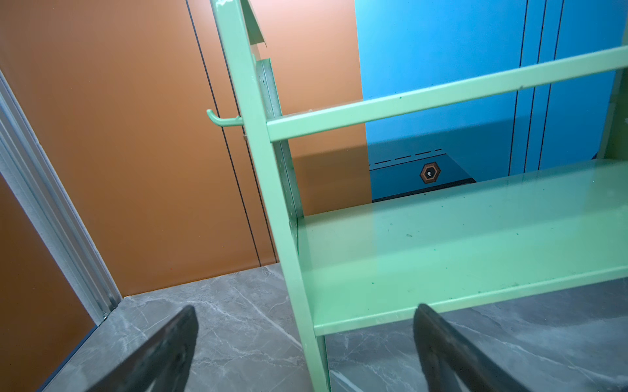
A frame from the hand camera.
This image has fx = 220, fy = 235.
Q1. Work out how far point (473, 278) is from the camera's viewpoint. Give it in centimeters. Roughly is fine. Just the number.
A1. 19

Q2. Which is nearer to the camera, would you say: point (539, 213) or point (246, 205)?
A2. point (539, 213)

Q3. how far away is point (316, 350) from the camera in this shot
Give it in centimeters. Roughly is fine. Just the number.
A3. 18

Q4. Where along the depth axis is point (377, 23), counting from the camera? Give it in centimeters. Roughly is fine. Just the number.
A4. 39

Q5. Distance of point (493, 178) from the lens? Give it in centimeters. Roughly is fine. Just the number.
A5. 50

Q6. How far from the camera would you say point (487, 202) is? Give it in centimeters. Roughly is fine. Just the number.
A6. 29

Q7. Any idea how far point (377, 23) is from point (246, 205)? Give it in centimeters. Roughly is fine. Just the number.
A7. 41

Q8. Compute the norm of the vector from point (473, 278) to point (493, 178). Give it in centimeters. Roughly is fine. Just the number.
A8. 44

